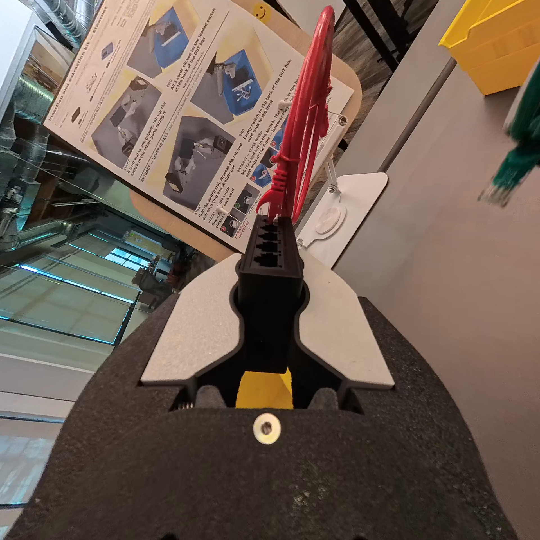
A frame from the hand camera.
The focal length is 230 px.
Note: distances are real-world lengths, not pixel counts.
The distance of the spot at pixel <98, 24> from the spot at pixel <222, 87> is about 25.3 centimeters.
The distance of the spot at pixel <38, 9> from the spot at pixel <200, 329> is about 368.7 centimeters.
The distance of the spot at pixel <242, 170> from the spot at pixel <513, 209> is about 32.2 centimeters.
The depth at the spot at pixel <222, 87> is 32.0 centimeters.
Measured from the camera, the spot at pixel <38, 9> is 203.2 centimeters away.
